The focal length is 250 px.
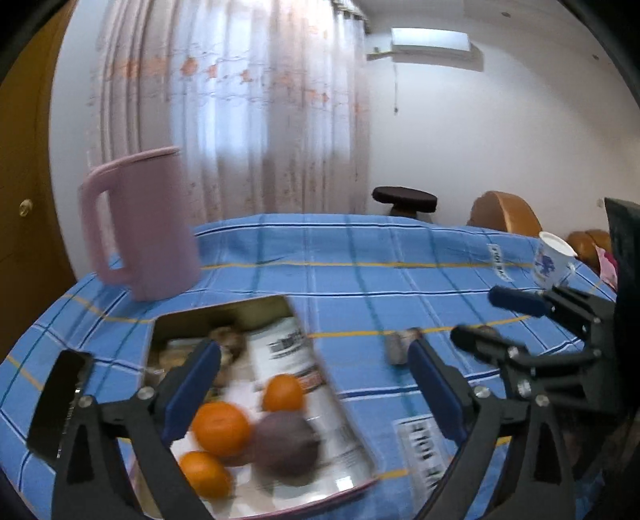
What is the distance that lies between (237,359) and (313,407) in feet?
0.30

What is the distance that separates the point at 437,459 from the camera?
0.425 feet

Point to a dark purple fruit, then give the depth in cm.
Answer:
(286, 442), 11.7 cm

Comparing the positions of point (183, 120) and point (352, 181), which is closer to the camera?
point (183, 120)

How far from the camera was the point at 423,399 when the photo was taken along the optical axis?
0.18m

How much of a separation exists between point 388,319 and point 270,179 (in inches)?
49.21

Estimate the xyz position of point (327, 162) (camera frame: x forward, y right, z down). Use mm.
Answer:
(1797, 116, -883)

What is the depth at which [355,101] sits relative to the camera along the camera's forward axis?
1844 mm

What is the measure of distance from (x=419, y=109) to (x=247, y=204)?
2.04m

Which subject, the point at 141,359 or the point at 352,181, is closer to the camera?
the point at 141,359

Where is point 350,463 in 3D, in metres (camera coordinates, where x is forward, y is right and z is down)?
(0.136, 0.027, 0.137)

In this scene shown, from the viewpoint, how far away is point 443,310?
0.969 feet

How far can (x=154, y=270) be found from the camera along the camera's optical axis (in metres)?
0.29

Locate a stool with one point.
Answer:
(404, 198)

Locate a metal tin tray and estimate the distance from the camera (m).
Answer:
[224, 312], 0.241 m

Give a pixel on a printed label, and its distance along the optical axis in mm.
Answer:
(424, 444), 144 mm

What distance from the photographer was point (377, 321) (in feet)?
0.92

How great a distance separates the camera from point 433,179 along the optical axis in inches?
85.25

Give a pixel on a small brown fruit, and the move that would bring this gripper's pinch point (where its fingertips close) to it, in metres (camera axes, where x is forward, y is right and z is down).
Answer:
(396, 348), offset (0.086, 0.080, 0.037)

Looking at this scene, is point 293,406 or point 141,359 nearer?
point 293,406

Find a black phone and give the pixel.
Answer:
(56, 404)

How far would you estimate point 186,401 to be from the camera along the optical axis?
72mm

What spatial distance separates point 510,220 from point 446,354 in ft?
4.27
